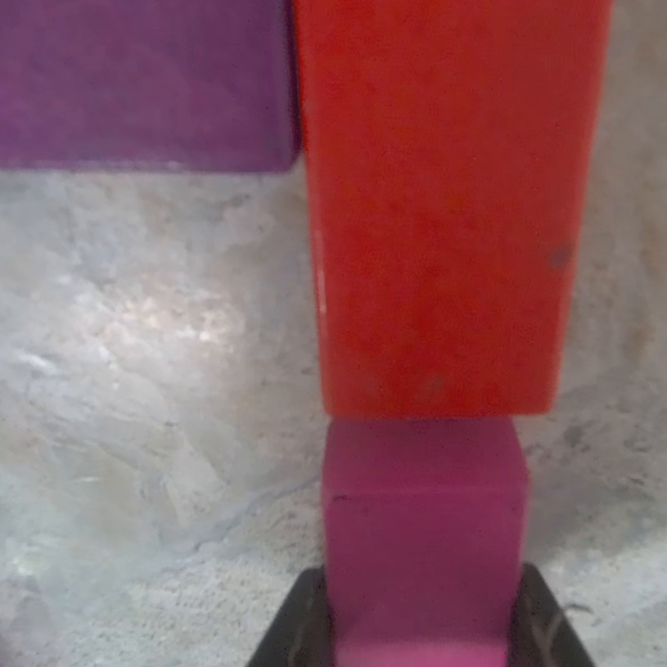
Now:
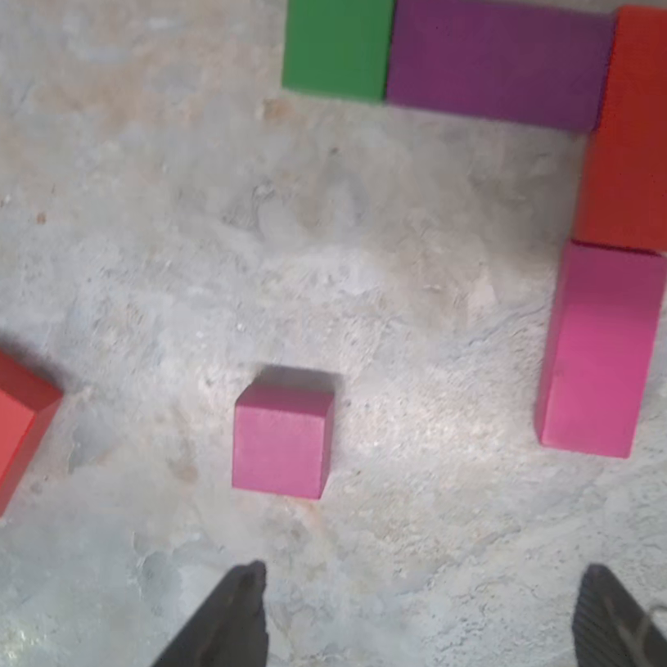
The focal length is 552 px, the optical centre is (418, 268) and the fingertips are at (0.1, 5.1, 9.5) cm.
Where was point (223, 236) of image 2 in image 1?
out of view
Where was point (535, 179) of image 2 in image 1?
[232, 255]
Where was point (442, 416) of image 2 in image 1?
[186, 646]
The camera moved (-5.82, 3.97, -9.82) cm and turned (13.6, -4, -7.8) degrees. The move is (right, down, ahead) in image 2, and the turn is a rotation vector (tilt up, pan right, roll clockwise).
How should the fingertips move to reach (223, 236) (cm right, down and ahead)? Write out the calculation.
Same point in image 1: out of view, so can't triangulate
Depth ≈ 18.6 cm
Right of the camera = (x - centre x) * depth / focal length = (223 - 418) * 18.6 / 552 = -6.6 cm
Down from the camera = (y - centre y) * depth / focal length = (236 - 268) * 18.6 / 552 = -1.1 cm
From the fingertips = (right, down, depth) - fingertips = (-6.6, -1.1, 18.6) - (0.1, 5.1, 9.5) = (-6.7, -6.2, 9.1) cm
Between the fingers? no
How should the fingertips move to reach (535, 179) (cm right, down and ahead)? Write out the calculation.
Same point in image 1: (232, 255)
Lens distortion: small
Corrected for the turn = (232, 255) rotated by (-13.6, 4, 7.8) degrees = (266, 364)
Parallax in x = 266 - 535 = -269 px
Pixels from centre = 266 - 418 = -152 px
Depth = (focal length * move right - pixels from centre * move ahead) / parallax = (552 * (-5.82) - (-152) * (-9.82)) / (-269) = (-3212.64 - 1492.64) / (-269) = -4705.28 / (-269) = 17.5 cm
Right of the camera ≈ 3.7 cm
Down from the camera ≈ -2.6 cm
From the fingertips = (right, down, depth) - fingertips = (3.7, -2.6, 17.5) - (0.1, 5.1, 9.5) = (3.6, -7.7, 8.0) cm
Between the fingers? no
